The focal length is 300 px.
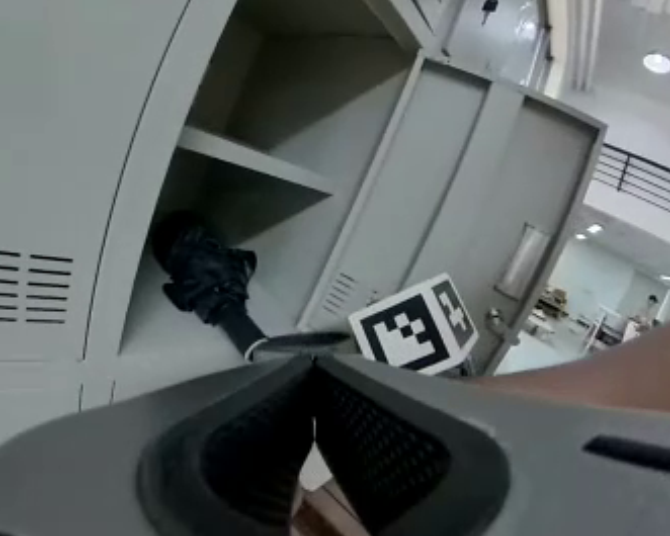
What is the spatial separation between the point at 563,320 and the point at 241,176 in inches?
220.51

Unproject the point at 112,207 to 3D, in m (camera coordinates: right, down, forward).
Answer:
(-0.151, -0.037, 0.174)

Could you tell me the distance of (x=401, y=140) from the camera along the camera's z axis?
36.5cm

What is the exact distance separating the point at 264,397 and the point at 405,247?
327 millimetres

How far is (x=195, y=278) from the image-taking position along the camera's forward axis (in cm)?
35.3

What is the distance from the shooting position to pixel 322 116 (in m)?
0.435

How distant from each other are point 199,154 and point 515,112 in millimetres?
588

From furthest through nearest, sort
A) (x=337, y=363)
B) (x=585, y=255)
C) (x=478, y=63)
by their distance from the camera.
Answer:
(x=585, y=255), (x=478, y=63), (x=337, y=363)

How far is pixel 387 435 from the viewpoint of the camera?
8.2 centimetres

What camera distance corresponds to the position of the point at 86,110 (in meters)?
0.129

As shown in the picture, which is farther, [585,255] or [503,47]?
[585,255]

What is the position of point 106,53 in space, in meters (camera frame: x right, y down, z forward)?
(-0.131, -0.119, 0.119)

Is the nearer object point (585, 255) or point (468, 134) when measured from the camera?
point (468, 134)

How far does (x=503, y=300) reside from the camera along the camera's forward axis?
1.219 feet

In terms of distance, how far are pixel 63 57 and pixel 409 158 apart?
36.0cm

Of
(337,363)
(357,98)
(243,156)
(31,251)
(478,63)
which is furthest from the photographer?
(478,63)

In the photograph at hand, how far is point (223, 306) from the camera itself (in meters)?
0.346

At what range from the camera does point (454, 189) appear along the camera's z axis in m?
0.350

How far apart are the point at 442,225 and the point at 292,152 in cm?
26.7

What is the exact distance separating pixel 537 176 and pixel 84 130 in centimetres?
44.6

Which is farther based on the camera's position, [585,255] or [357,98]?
[585,255]

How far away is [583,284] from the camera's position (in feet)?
14.289

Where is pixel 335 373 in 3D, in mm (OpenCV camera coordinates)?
(0, 36, 104)
